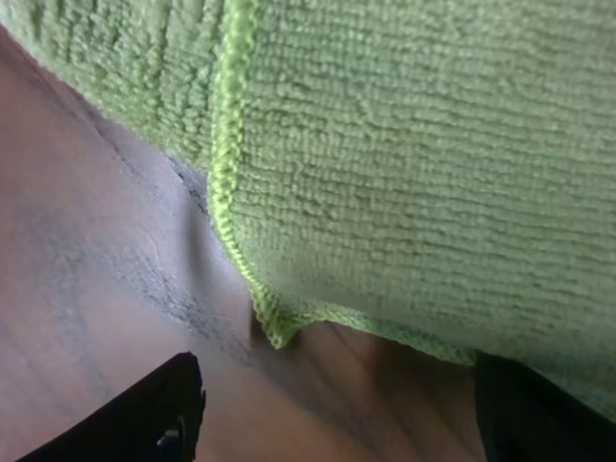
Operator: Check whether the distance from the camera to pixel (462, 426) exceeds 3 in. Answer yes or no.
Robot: yes
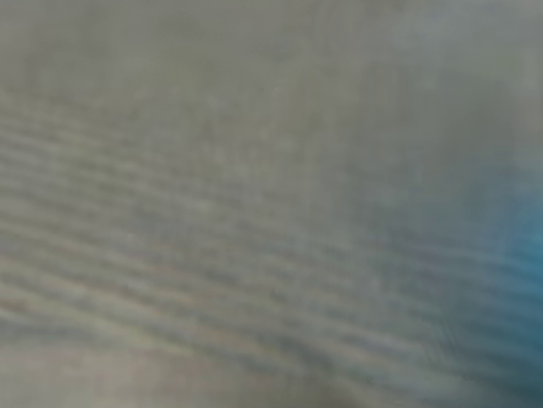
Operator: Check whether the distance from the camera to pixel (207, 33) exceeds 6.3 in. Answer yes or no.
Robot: yes
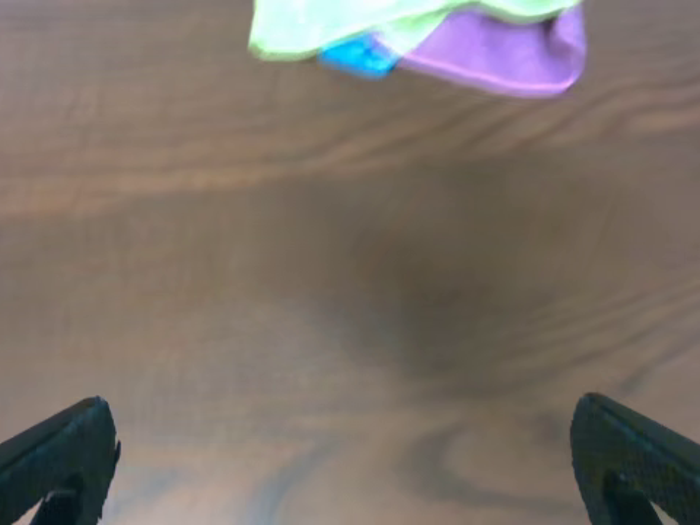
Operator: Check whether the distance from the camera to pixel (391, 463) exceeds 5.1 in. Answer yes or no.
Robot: yes
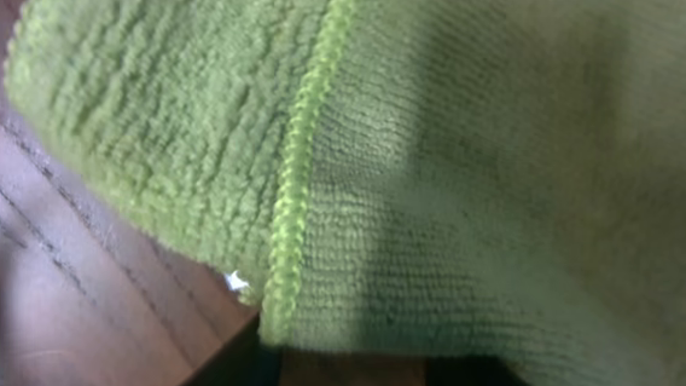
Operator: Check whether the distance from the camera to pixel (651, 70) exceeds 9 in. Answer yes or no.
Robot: no
